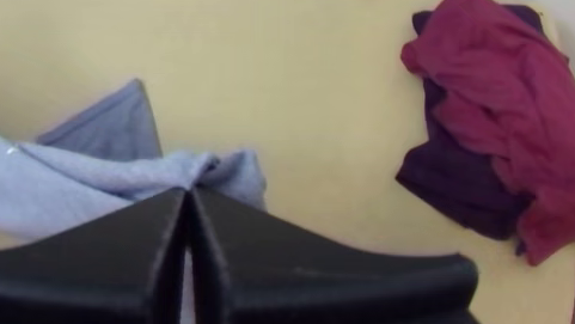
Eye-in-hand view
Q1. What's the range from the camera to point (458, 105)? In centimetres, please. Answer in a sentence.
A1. The z-distance from the camera to point (458, 105) is 42.0cm.

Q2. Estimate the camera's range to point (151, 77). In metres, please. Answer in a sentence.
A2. Point (151, 77) has a depth from the camera of 0.535m.

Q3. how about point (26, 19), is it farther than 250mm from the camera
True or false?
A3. true

